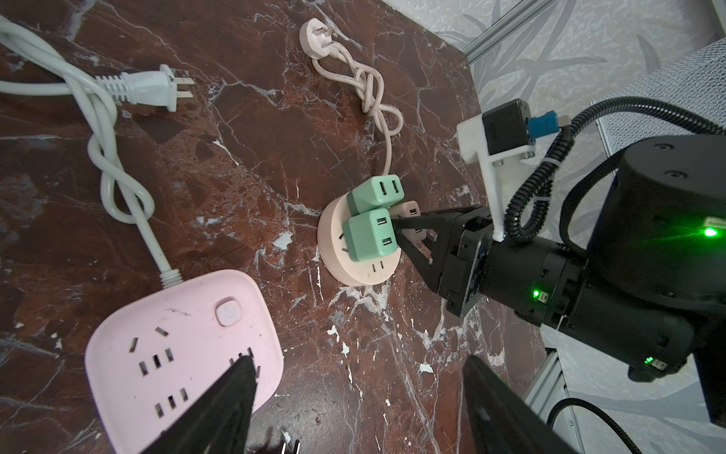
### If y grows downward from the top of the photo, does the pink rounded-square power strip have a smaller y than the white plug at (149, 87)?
no

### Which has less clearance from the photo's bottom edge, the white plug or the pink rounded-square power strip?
the pink rounded-square power strip

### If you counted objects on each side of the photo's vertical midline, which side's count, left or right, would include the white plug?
left

